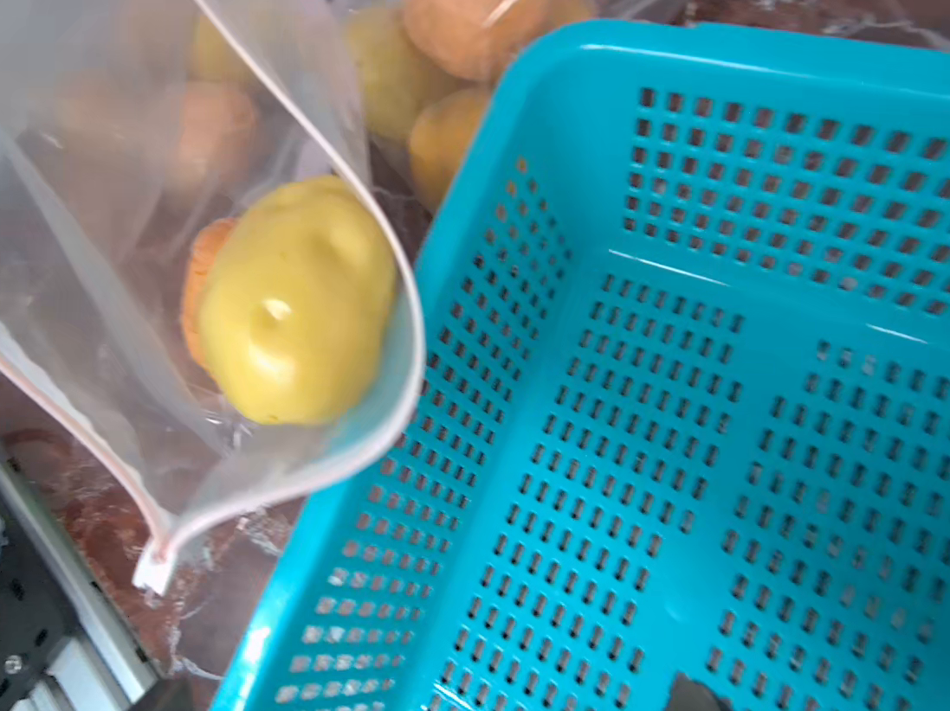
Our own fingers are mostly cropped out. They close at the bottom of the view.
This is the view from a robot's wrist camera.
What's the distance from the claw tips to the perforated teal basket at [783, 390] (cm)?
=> about 23.9 centimeters
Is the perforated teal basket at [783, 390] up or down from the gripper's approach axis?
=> down
